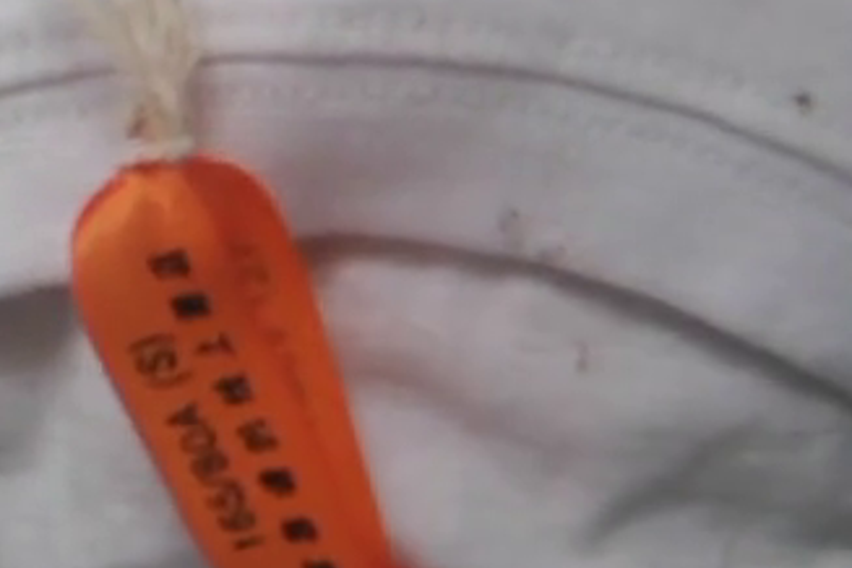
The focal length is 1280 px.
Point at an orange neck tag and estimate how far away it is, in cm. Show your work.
Location: (191, 282)
Opposite edges: (75, 258), (267, 193)
Size in the image = sqrt((267 - 75)^2 + (258 - 193)^2) = 203 px
Actual size: about 1.7 cm
Distance = focal length * actual size / size in the image = 1280 * 1.7 / 203 = 10.7 cm
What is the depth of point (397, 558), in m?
0.127
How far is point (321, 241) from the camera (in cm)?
11.8
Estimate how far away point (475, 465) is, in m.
0.124
